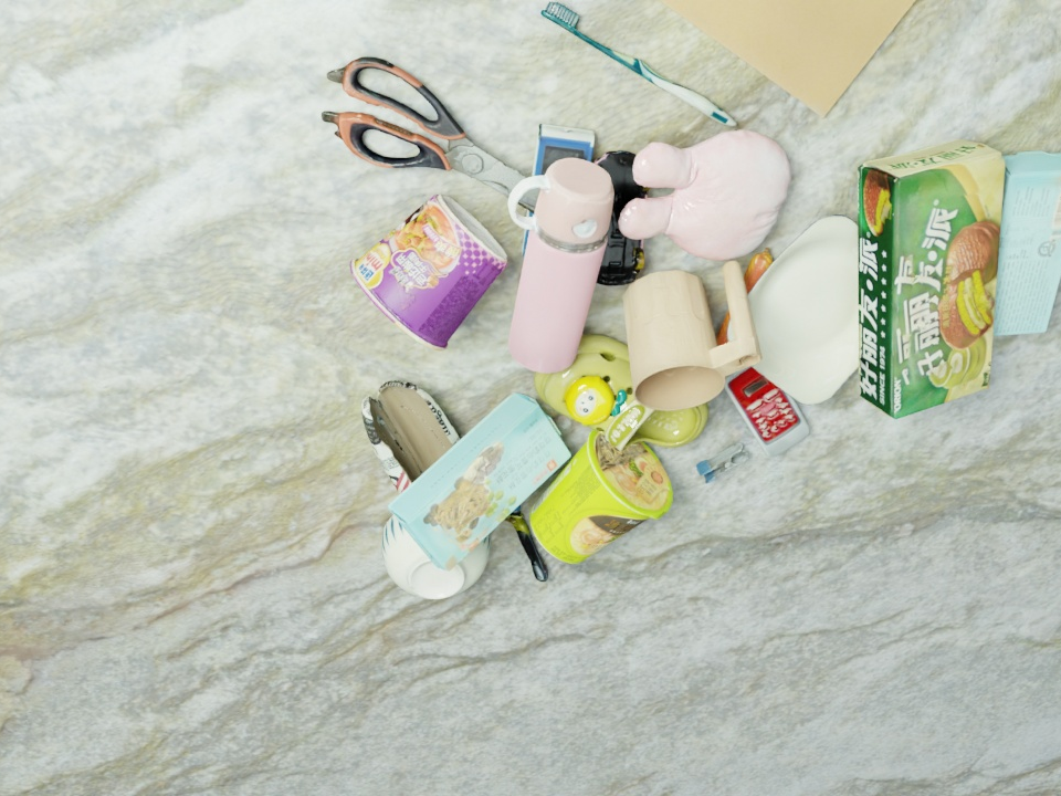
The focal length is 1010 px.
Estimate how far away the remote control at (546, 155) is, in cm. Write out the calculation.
Opposite edges: (552, 125), (532, 210)
True span across the view ≈ 7.7 cm
Span in the image = √((552 − 532)² + (210 − 125)²) = 87 px
Depth = focal length × true span ÷ span in the image = 1010 × 7.7 ÷ 87 = 89.4 cm
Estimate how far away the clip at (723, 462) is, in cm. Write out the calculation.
Opposite edges: (700, 475), (746, 445)
True span across the view ≈ 5.8 cm
Span in the image = √((746 − 700)² + (475 − 445)²) = 55 px
Depth = focal length × true span ÷ span in the image = 1010 × 5.8 ÷ 55 = 106.5 cm
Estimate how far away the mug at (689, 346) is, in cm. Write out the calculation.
Opposite edges: (673, 269), (693, 407)
True span across the view ≈ 12.6 cm
Span in the image = √((693 − 673)² + (407 − 269)²) = 139 px
Depth = focal length × true span ÷ span in the image = 1010 × 12.6 ÷ 139 = 91.6 cm
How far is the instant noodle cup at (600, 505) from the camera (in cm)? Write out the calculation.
Opposite edges: (531, 530), (658, 457)
True span across the view ≈ 15.1 cm
Span in the image = √((658 − 531)² + (530 − 457)²) = 146 px
Depth = focal length × true span ÷ span in the image = 1010 × 15.1 ÷ 146 = 104.5 cm
